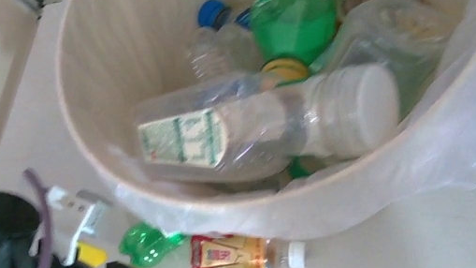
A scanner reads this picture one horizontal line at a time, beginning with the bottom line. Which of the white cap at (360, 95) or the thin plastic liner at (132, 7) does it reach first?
The white cap.
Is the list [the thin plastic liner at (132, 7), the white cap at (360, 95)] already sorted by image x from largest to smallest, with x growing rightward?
No.
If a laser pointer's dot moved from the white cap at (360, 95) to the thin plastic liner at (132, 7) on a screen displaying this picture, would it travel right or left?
Left.
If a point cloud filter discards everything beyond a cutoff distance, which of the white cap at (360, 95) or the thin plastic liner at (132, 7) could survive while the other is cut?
The white cap.
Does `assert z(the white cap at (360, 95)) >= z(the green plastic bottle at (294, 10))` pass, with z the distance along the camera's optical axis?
No.
